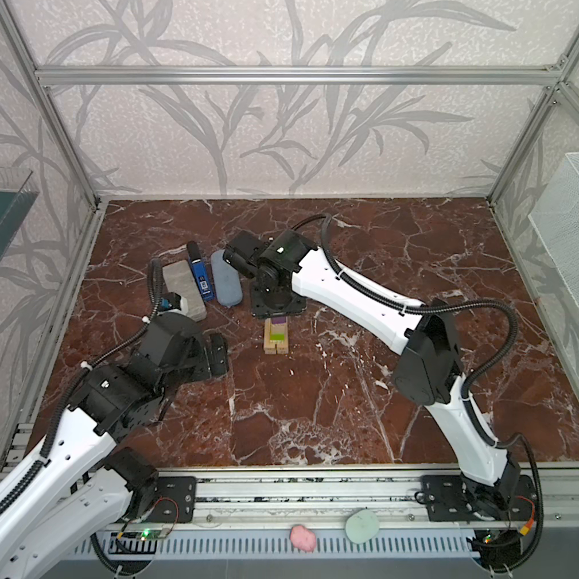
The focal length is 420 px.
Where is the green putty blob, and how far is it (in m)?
(362, 527), 0.705 m
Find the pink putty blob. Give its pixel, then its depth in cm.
(304, 539), 69.4 cm
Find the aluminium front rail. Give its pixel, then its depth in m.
(315, 500), 0.766 m
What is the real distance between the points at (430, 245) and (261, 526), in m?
0.77
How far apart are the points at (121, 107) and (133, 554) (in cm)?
93.5
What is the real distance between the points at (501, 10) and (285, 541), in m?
1.10
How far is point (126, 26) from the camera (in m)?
0.90
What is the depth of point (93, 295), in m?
1.03
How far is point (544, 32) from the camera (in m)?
0.92
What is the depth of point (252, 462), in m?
0.80
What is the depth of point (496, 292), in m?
1.04
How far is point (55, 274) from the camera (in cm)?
109.8
